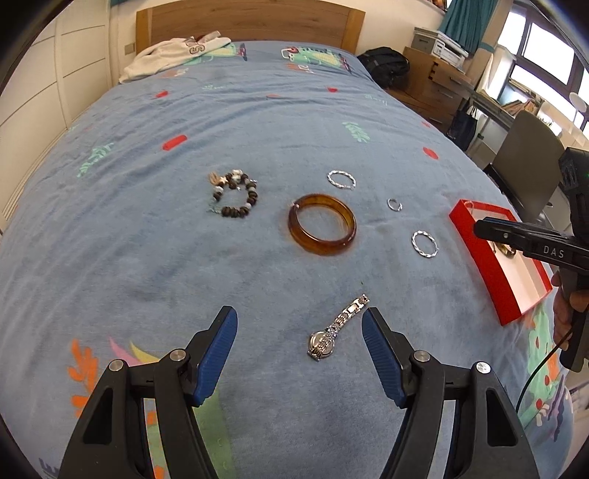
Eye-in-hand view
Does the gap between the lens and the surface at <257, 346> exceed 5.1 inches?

Yes.

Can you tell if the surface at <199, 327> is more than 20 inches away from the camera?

No.

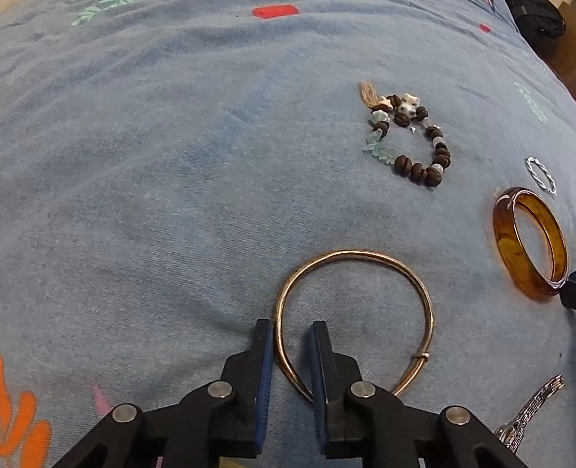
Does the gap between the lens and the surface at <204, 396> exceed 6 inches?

No.

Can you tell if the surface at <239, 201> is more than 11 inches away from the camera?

No.

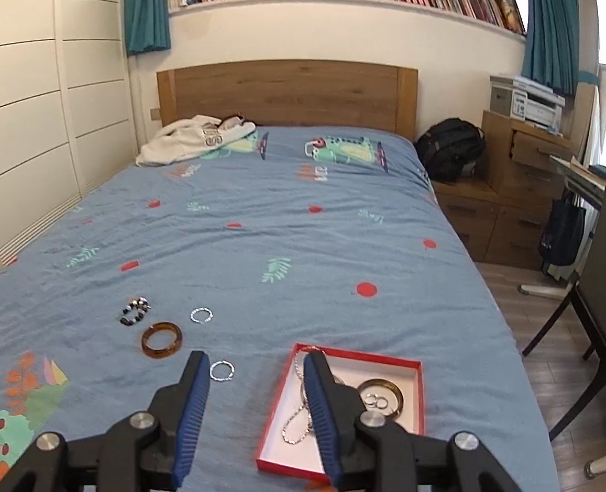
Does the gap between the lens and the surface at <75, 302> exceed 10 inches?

Yes.

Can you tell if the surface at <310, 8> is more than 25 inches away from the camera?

Yes.

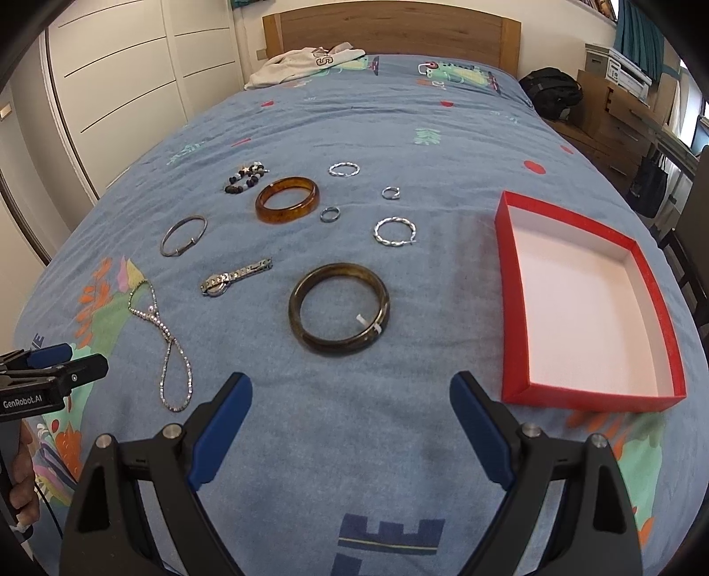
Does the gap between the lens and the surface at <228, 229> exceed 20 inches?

No.

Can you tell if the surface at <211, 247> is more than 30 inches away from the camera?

No.

